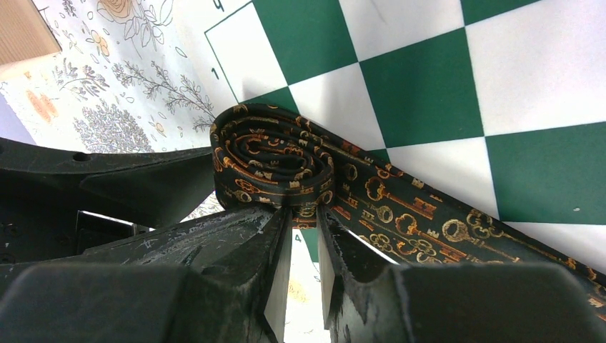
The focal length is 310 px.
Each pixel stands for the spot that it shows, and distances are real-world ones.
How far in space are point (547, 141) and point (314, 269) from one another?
15.6 cm

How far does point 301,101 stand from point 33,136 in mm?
499

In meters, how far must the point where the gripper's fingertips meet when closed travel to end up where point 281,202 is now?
0.022

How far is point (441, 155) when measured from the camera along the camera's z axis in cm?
11.8

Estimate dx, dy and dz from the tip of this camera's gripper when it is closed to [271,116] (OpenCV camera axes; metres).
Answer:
(-0.016, -0.047, 0.001)

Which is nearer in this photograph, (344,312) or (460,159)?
(344,312)

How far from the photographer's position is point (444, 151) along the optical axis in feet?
0.382

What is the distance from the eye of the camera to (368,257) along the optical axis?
0.083 m

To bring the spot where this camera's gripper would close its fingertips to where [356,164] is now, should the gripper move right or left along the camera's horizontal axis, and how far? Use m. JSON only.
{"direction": "right", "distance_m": 0.023}

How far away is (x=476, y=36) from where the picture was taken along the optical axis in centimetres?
9.2

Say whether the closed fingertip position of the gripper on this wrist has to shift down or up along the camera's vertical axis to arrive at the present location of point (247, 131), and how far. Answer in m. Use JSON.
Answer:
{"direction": "up", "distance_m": 0.039}

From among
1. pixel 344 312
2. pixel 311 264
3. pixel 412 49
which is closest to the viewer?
pixel 344 312

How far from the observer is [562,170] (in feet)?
0.322

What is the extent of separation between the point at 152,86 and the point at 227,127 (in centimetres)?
9.4

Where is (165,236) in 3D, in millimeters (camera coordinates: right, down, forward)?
(-52, 23, 113)

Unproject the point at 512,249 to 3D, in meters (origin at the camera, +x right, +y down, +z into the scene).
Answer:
(0.075, 0.027, 0.111)

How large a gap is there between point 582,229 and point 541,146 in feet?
0.113

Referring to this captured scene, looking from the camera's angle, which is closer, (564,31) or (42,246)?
(564,31)

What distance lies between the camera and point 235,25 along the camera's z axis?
0.456ft

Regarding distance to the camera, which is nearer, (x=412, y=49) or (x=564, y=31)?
(x=564, y=31)

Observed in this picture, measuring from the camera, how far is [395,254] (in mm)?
152

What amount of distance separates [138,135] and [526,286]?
280 mm

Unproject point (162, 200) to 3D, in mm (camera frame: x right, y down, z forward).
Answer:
(-78, 14, 168)

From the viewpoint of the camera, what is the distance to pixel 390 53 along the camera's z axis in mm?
108

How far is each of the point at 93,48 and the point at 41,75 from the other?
0.443 feet

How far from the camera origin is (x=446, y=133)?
11.2 centimetres

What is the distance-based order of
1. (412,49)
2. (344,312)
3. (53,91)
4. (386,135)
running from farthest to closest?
(53,91)
(386,135)
(412,49)
(344,312)
